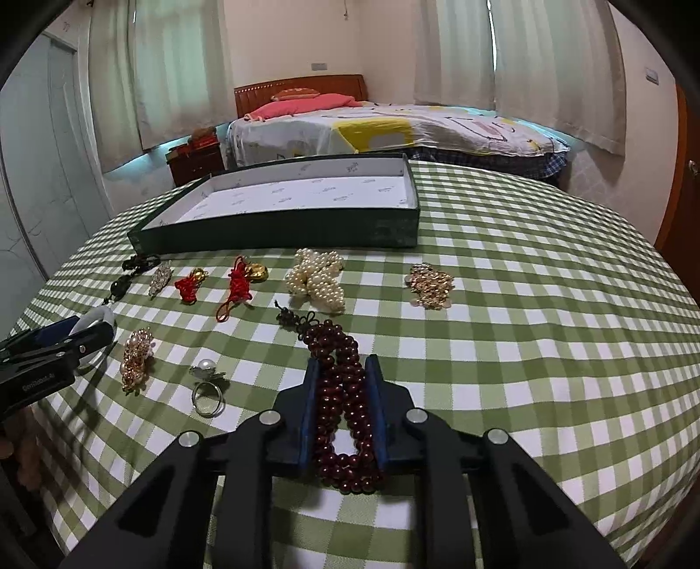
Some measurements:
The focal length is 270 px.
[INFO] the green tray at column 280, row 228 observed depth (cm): 21.6
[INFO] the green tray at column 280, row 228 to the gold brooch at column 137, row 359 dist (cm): 15.2
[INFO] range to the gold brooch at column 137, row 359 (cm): 13.3
